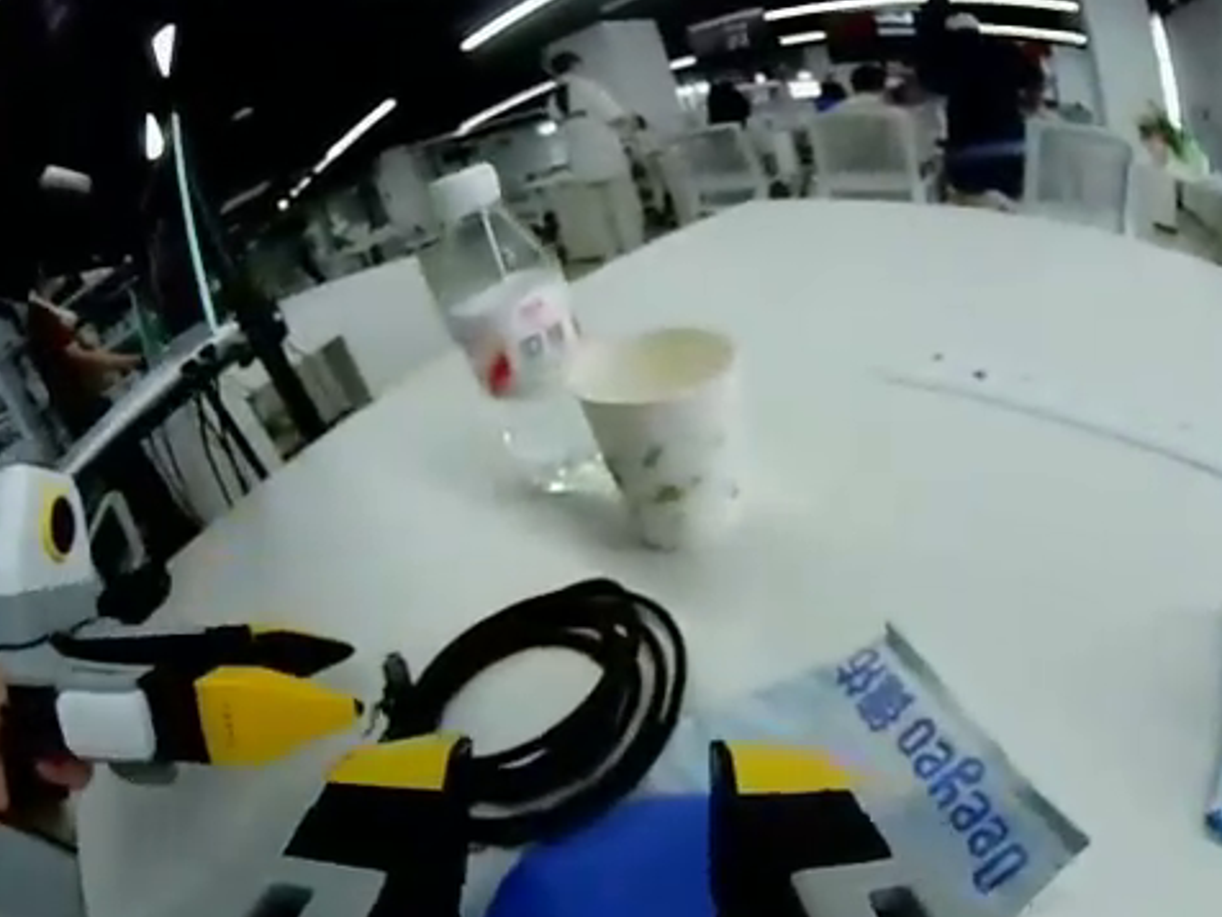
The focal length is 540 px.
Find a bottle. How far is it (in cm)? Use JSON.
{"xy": [499, 286], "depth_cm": 23.5}
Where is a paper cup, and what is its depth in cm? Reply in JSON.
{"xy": [663, 453], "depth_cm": 20.0}
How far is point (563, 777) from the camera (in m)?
0.151
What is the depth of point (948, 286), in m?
0.372
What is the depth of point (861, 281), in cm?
42.5
